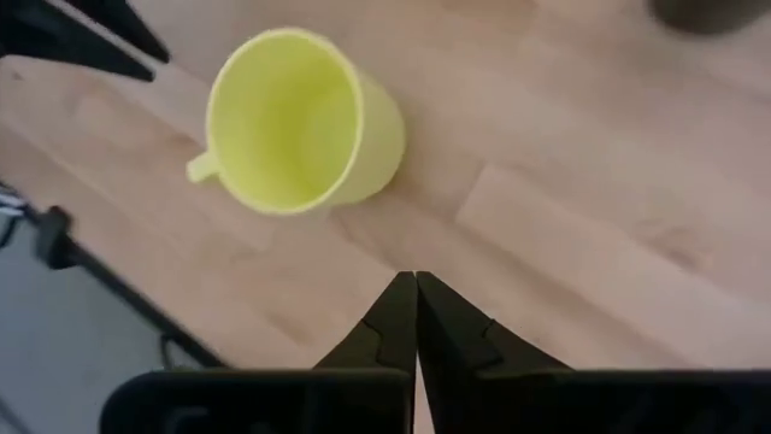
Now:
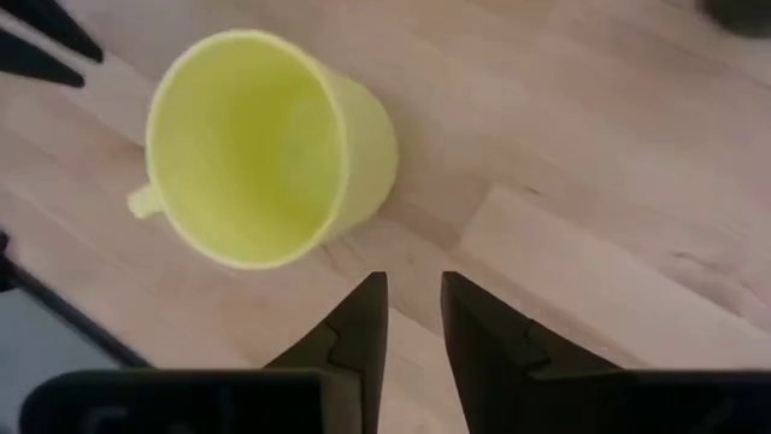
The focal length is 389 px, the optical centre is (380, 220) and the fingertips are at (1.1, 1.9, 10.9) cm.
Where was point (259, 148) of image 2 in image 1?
[290, 132]
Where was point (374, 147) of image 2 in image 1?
[385, 132]
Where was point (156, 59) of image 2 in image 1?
[207, 62]
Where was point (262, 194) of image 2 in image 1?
[290, 168]
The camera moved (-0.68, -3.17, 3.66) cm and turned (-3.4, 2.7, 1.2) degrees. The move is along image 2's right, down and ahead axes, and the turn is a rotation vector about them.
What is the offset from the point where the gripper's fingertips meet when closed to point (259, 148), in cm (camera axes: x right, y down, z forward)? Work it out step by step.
In image 1: (290, 132)
Lens distortion: small
Without the rotation = (290, 132) rotated by (3.4, -2.7, -1.2) degrees = (267, 108)
Parallax in y = 108 - 148 = -40 px
Pixels from centre = 108 - 220 = -112 px
Depth = (focal length * move down - pixels from centre * move ahead) / parallax = (389 * (-3.17) - (-112) * 3.66) / (-40) = (-1233.13 - (-409.92)) / (-40) = -823.21 / (-40) = 20.6 cm
Right of the camera = (x - centre x) * depth / focal length = (259 - 380) * 20.6 / 389 = -6.4 cm
Down from the camera = (y - centre y) * depth / focal length = (148 - 220) * 20.6 / 389 = -3.8 cm
From the fingertips = (right, down, depth) - fingertips = (-6.4, -3.8, 20.6) - (1.1, 1.9, 10.9) = (-7.5, -5.7, 9.7) cm
Between the fingers? no
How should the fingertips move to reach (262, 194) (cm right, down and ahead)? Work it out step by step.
In image 1: (290, 168)
Lens distortion: small
Without the rotation = (290, 168) rotated by (3.4, -2.7, -1.2) degrees = (268, 146)
Parallax in y = 146 - 194 = -48 px
Pixels from centre = 146 - 220 = -74 px
Depth = (focal length * move down - pixels from centre * move ahead) / parallax = (389 * (-3.17) - (-74) * 3.66) / (-48) = (-1233.13 - (-270.84)) / (-48) = -962.29 / (-48) = 20.0 cm
Right of the camera = (x - centre x) * depth / focal length = (262 - 380) * 20.0 / 389 = -6.1 cm
Down from the camera = (y - centre y) * depth / focal length = (194 - 220) * 20.0 / 389 = -1.3 cm
From the fingertips = (right, down, depth) - fingertips = (-6.1, -1.3, 20.0) - (1.1, 1.9, 10.9) = (-7.2, -3.2, 9.1) cm
Between the fingers? no
